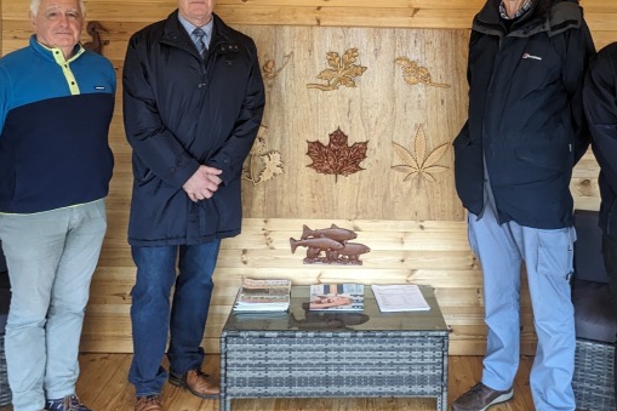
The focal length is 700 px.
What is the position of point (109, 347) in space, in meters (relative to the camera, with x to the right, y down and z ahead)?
(-1.02, 0.72, 3.54)

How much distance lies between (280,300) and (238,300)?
0.63ft

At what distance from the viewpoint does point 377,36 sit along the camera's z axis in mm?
3457

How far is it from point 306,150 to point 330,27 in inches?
24.3

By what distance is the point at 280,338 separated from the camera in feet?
9.52

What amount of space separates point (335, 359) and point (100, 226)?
110 cm

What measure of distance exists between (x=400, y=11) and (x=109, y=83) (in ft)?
5.01

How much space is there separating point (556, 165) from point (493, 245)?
42cm

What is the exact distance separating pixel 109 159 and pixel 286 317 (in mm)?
1014

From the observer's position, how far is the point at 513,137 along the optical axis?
2585mm

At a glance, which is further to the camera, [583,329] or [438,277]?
[438,277]

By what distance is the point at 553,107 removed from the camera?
258 centimetres

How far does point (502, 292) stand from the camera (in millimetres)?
2876

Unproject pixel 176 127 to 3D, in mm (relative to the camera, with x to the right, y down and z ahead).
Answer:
(-529, -310, 2779)

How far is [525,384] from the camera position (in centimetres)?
325

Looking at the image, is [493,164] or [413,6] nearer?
[493,164]

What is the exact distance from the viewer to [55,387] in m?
2.73

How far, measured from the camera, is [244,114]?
115 inches

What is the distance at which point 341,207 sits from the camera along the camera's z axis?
354cm

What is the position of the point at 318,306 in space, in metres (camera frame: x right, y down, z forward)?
(0.04, 0.45, 3.16)
